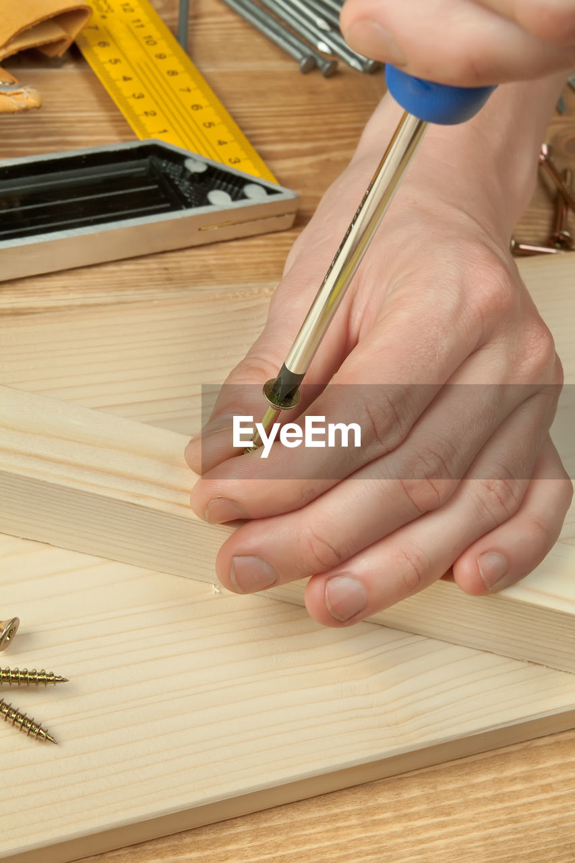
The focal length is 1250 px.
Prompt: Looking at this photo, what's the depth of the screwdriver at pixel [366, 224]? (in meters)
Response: approximately 0.384 meters

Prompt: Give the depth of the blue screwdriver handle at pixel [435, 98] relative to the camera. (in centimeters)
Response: approximately 34.0 centimeters

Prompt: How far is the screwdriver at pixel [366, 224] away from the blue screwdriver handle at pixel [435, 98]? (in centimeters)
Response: approximately 5.4 centimeters

